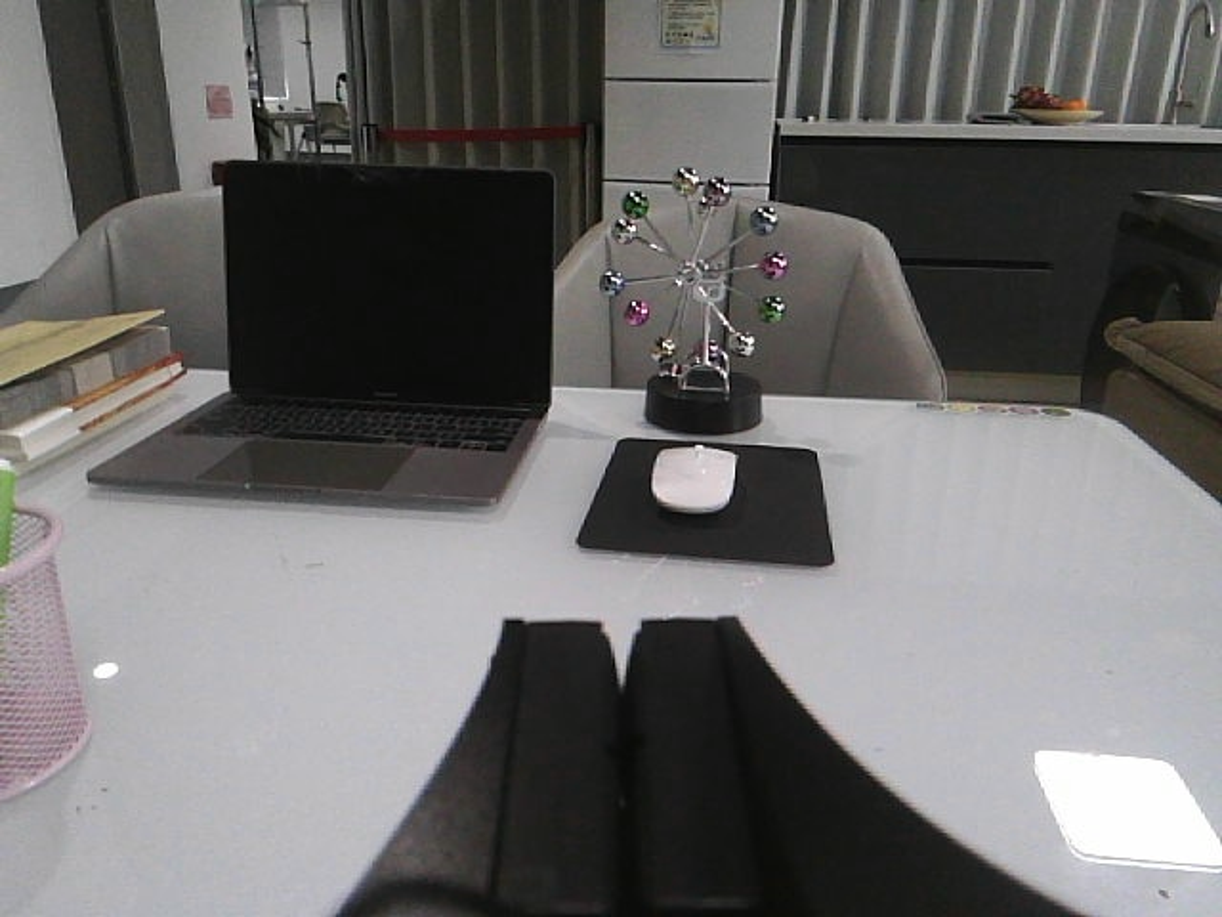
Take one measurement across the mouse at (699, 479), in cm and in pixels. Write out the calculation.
True size ≈ 5.7 cm
Opposite edges: (652, 479), (734, 479)
Size in pixels = 734 − 652 = 82 px
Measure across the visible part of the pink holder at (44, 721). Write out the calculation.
True size ≈ 11.2 cm
Opposite edges: (44, 512), (44, 778)
Size in pixels = 778 − 512 = 266 px
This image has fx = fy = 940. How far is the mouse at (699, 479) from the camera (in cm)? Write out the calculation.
Distance = focal length × true size / size in pixels = 940 × 5.7 / 82 = 65.3 cm
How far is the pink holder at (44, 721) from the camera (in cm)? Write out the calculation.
Distance = focal length × true size / size in pixels = 940 × 11.2 / 266 = 39.6 cm
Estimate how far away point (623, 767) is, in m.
0.091
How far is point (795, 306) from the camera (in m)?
1.029
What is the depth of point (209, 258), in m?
1.108
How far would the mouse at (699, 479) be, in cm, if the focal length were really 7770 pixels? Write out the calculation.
Distance = focal length × true size / size in pixels = 7770 × 5.7 / 82 = 540.1 cm
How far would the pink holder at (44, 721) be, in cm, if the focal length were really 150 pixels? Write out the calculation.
Distance = focal length × true size / size in pixels = 150 × 11.2 / 266 = 6.3 cm
